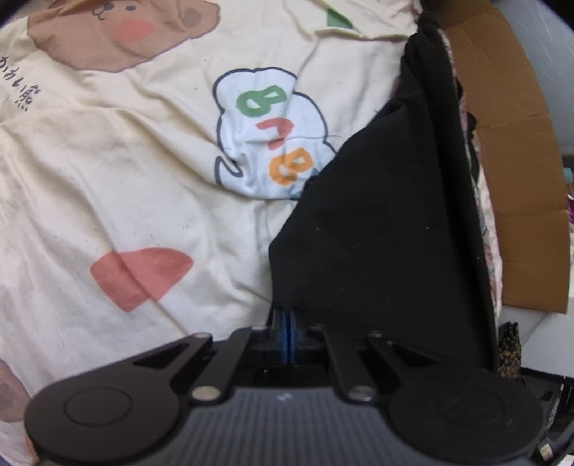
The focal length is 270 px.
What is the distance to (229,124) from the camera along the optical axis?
171 mm

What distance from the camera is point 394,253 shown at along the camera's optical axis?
0.201m

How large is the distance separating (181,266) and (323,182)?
11.7cm

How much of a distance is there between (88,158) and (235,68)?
0.434 feet

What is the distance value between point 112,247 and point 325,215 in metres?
0.146

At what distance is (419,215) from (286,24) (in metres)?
0.241

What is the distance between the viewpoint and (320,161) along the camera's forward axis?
0.209m

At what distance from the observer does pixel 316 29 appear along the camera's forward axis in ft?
0.700

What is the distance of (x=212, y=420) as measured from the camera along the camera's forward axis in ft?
0.156

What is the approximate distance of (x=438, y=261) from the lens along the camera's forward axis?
0.718ft

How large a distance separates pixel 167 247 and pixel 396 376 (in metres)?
0.147

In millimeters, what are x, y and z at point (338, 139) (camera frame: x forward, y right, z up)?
(219, 47, 99)

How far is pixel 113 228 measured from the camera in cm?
14.0

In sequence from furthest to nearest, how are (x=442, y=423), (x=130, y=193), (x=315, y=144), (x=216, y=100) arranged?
(x=315, y=144) > (x=216, y=100) > (x=130, y=193) > (x=442, y=423)

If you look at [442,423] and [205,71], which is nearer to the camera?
[442,423]

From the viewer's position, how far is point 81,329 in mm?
131

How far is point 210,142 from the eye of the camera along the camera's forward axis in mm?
167

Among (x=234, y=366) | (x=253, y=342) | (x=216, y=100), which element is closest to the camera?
(x=234, y=366)

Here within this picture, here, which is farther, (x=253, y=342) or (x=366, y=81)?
(x=366, y=81)

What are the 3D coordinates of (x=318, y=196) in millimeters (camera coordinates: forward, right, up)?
(188, 24, 38)

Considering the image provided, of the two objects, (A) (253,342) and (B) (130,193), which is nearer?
(A) (253,342)

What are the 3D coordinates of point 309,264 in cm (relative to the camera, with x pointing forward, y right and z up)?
(17.2, 1.5, -1.0)

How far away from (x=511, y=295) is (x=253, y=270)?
0.666m
